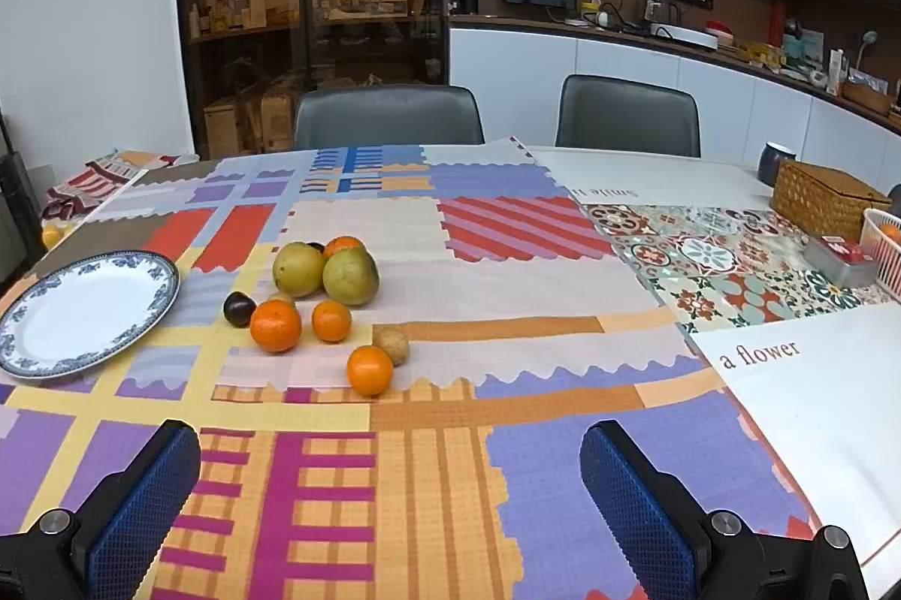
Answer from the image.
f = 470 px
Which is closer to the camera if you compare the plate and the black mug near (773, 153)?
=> The plate is closest.
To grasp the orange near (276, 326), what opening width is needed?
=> Around 3.9 cm across.
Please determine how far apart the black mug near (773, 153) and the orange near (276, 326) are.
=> About 100.8 cm, straight-line.
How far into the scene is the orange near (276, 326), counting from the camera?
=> I'd say 33.8 cm.
